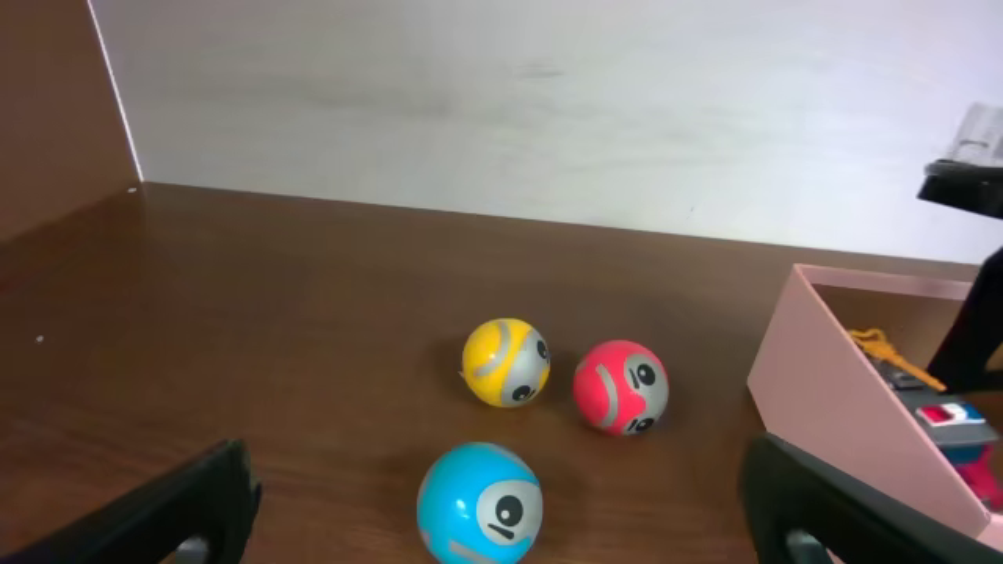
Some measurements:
(1) For grasp planning: is the width of the yellow ball at column 506, row 354 less than 27 millimetres? (Y/N)
Solution: N.
(2) What depth direction, closer to the camera or farther from it, takes the yellow ball at column 506, row 354 to the blue ball at column 478, row 494?
Solution: Closer.
(3) Which way does the yellow ball at column 506, row 354 have to go in the picture to reach the blue ball at column 478, row 494? Up or down?
Solution: Down.
